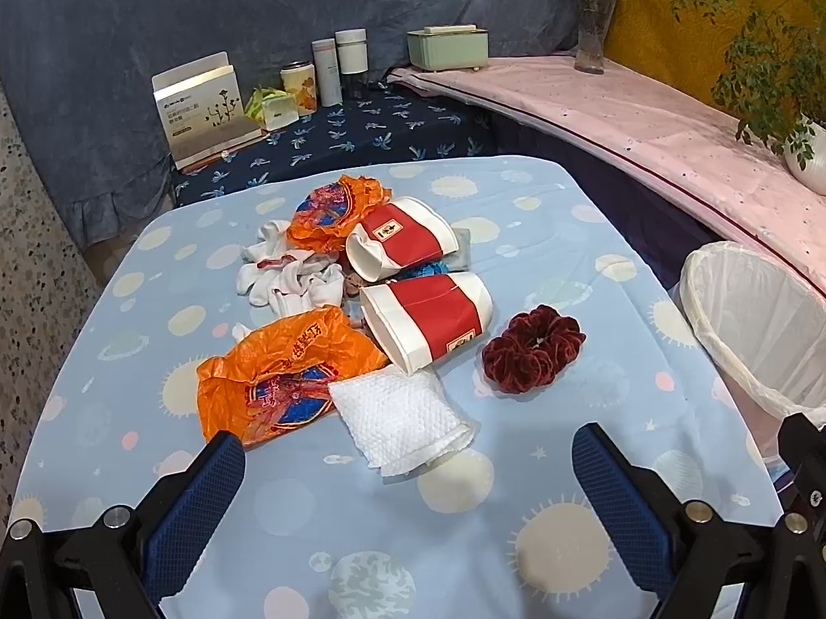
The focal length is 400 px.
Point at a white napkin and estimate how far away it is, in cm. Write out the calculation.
Pixel: (398, 416)
Edge pixels: (352, 435), (443, 395)
Size in pixels = sqrt((443 - 352)^2 + (435 - 395)^2) = 99 px
True size ≈ 6.7 cm
Distance = focal length * true size / size in pixels = 400 * 6.7 / 99 = 27.1 cm
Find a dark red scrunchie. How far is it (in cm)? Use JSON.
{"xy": [540, 342], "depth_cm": 29.9}
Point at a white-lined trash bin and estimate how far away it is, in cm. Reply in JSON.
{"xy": [729, 307], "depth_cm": 41.5}
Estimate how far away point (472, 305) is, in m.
0.301
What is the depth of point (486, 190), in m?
0.511
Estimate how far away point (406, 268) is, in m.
0.357
